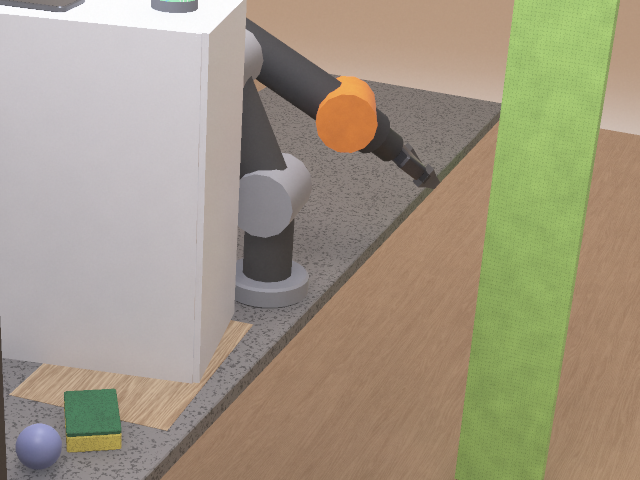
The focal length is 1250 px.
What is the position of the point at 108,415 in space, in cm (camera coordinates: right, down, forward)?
(-27.6, 22.9, 163.2)

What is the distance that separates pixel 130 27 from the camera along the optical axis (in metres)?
1.591

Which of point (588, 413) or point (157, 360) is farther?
point (588, 413)

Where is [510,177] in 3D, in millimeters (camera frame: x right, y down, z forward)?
(435, -143, 2855)

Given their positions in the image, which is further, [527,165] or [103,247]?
[527,165]

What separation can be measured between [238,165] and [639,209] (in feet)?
11.407

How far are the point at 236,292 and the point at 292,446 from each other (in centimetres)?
135.6

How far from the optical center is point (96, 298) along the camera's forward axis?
5.744ft

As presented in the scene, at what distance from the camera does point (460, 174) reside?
208.75 inches

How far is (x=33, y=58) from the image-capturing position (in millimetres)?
1627

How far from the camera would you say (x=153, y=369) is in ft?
5.842

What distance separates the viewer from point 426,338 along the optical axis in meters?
3.905

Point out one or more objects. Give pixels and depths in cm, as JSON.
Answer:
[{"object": "sponge", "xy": [92, 420], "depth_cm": 161.8}]

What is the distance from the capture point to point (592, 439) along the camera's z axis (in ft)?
11.220

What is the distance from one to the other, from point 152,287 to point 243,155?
0.315m

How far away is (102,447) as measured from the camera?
5.267ft

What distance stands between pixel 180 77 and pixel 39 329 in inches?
17.34
